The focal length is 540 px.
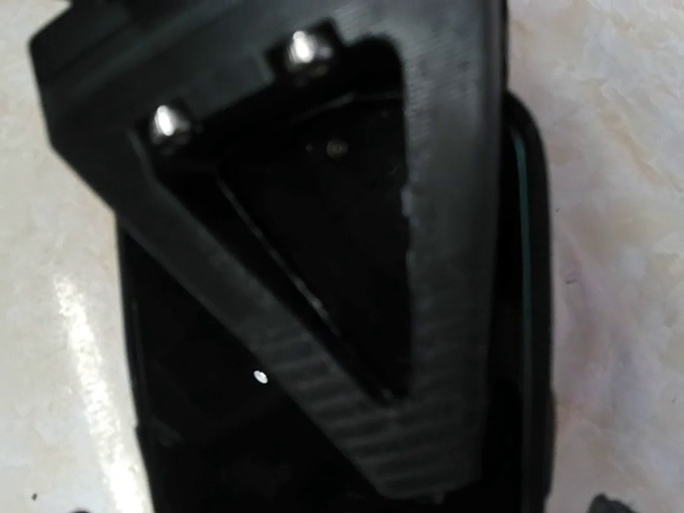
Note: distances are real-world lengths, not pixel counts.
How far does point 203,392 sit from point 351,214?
0.140 ft

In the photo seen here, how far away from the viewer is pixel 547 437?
7.7 cm

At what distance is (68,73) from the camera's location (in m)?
0.069

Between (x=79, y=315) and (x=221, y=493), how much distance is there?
0.554 feet

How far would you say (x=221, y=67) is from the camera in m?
0.064

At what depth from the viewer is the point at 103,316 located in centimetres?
23.5

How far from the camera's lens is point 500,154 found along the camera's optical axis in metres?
0.066

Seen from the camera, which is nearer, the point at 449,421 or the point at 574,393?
the point at 449,421

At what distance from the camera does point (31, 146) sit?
10.58 inches

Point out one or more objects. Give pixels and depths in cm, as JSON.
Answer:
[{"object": "case", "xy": [182, 428], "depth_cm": 9.8}]

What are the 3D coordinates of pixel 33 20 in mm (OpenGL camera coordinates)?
(-193, 150, -304)

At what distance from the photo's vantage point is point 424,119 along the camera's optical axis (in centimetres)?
6.3

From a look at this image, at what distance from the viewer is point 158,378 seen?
0.097 metres

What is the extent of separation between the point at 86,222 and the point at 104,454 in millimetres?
111

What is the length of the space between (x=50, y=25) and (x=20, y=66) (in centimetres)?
27.7

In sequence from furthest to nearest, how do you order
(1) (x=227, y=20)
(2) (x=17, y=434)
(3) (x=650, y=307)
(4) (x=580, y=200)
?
(4) (x=580, y=200)
(3) (x=650, y=307)
(2) (x=17, y=434)
(1) (x=227, y=20)

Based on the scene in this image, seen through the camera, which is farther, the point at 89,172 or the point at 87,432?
the point at 87,432

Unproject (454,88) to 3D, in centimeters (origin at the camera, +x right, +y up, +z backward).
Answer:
(1.4, 1.9, -6.1)
